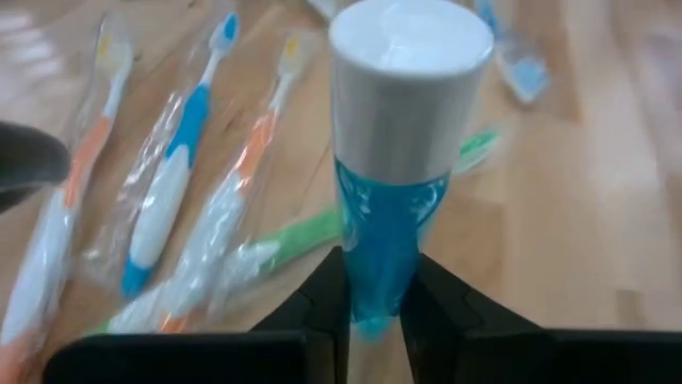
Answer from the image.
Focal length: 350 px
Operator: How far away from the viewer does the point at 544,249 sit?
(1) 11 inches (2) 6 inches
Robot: (2)
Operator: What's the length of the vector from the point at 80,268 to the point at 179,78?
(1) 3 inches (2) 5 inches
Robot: (2)
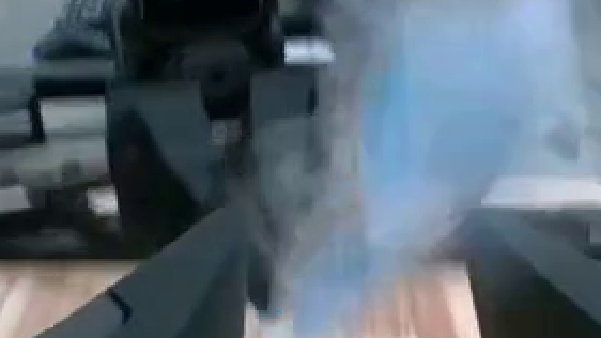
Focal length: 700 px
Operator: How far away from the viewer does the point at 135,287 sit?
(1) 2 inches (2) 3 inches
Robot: (2)
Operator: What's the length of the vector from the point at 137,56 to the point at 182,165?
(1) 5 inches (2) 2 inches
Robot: (2)
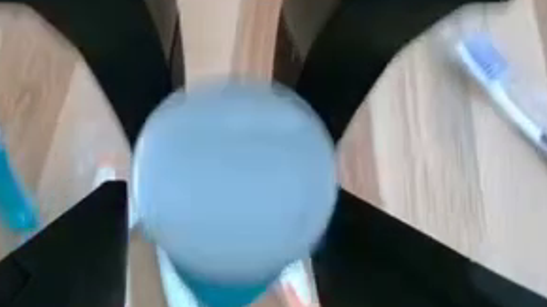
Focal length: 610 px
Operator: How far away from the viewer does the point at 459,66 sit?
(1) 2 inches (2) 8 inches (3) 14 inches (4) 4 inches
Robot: (3)
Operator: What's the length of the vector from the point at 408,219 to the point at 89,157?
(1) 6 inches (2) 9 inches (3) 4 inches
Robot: (1)
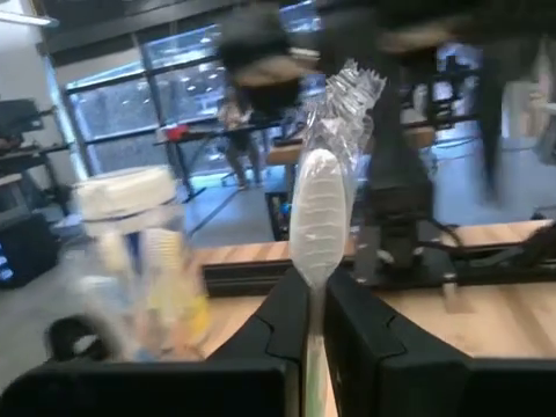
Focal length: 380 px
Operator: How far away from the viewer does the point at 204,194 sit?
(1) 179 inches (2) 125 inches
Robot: (1)
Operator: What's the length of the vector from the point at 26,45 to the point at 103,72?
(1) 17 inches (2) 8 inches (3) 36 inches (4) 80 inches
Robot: (3)
